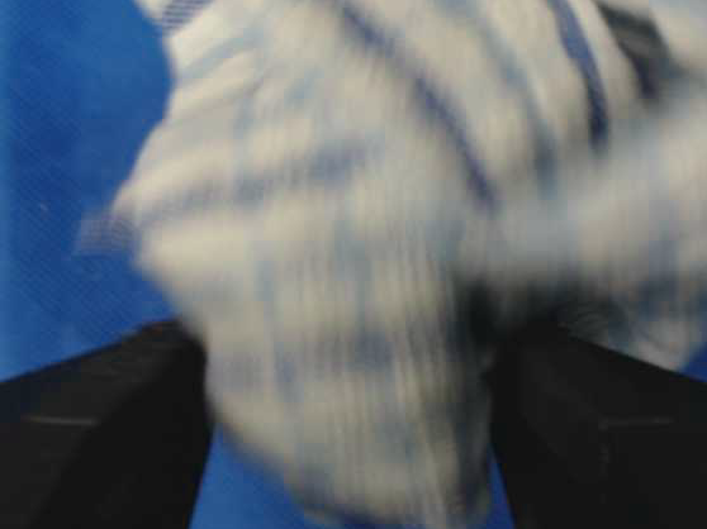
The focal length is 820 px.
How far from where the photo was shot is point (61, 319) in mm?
182

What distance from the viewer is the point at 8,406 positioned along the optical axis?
8.5 centimetres

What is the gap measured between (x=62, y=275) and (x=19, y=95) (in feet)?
0.13

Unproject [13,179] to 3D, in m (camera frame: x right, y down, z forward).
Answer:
(-0.074, -0.019, 0.180)

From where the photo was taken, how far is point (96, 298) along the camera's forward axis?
0.596ft

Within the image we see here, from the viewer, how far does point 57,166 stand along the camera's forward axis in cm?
18.0

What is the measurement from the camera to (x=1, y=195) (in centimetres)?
18.0

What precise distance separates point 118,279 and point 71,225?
15 mm

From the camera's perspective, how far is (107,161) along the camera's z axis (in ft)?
0.59

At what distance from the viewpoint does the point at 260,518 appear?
7.27 inches

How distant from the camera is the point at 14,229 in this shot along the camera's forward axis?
18.0cm

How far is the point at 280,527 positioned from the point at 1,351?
0.07 metres

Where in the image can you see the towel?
(416, 223)

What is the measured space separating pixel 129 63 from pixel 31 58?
21mm

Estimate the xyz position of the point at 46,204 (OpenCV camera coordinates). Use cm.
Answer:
(-6.7, -1.3, 18.0)
